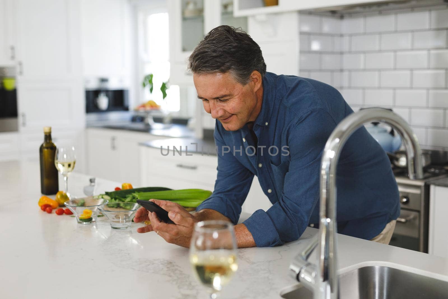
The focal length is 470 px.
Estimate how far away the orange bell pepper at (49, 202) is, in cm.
191.6
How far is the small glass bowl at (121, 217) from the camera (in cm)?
165.5
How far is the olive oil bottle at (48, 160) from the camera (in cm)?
217.0
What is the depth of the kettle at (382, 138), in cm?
288.1
